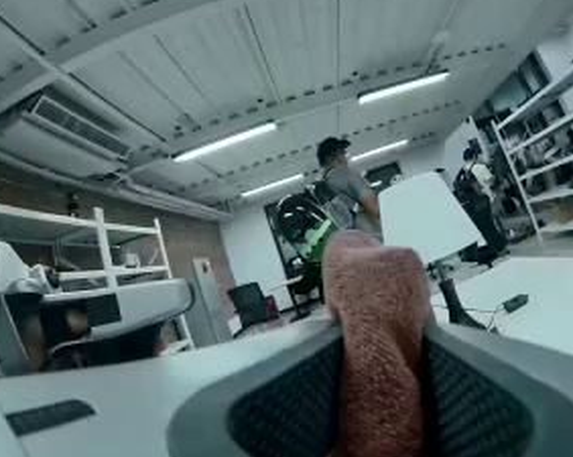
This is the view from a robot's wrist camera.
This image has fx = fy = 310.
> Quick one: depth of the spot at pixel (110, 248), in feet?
12.2 feet
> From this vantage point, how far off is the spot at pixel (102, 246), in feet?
9.0 feet
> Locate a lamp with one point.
(431, 216)
